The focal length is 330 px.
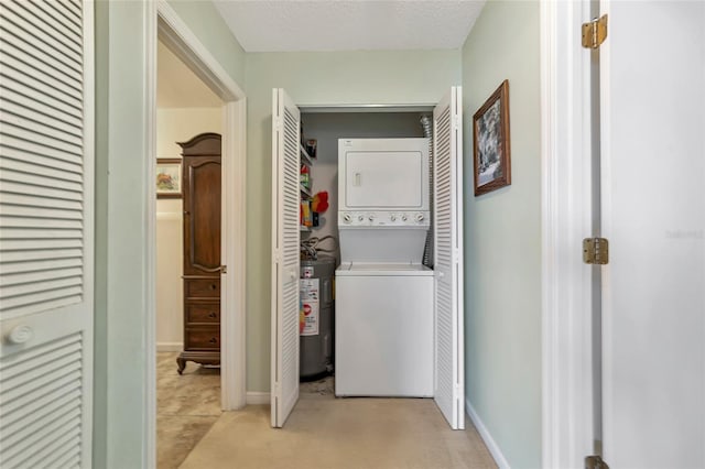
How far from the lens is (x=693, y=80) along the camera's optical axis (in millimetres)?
1083

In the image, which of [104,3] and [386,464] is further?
[386,464]

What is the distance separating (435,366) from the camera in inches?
95.3

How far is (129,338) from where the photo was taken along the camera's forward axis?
127 centimetres

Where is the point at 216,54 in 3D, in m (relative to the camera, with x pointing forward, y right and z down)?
(2.02, -0.83, -1.10)

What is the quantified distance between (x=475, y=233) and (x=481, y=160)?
18.7 inches

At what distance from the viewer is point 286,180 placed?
7.30 feet

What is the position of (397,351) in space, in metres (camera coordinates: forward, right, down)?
(2.48, 0.33, 0.88)

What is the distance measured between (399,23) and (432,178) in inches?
43.8

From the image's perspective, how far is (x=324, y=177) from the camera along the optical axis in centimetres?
336

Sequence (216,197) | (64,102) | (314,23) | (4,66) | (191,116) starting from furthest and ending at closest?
(191,116) > (216,197) > (314,23) > (64,102) > (4,66)

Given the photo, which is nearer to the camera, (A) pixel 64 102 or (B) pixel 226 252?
(A) pixel 64 102

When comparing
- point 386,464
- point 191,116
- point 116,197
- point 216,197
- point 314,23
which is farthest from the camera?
point 191,116

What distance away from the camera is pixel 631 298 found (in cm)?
110

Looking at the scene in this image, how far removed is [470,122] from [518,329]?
1.36 m

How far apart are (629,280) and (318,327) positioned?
2.15m

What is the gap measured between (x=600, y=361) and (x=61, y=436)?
1766 millimetres

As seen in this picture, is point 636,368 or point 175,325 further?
point 175,325

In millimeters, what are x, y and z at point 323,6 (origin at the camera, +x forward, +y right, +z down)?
(1955, -173, -1351)

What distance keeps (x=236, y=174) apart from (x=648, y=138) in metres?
2.20

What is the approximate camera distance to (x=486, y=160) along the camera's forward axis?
1867mm

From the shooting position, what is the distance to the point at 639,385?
1.09m

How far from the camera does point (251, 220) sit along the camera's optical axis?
2.48 m
